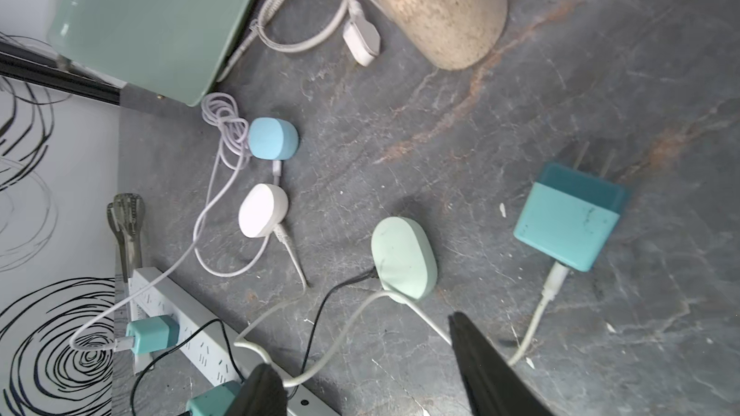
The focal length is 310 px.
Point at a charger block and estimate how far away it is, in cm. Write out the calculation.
Position in the image: (569, 218)
Edge pixels: (551, 257), (588, 174)
Span in pixels = sqrt((588 - 551)^2 + (257 - 174)^2) = 91 px
Physical span: about 5.1 cm
Depth = focal length * physical span / span in pixels = 310 * 5.1 / 91 = 17.4 cm
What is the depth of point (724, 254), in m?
0.17
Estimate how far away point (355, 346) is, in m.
0.27
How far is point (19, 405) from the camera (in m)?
0.55
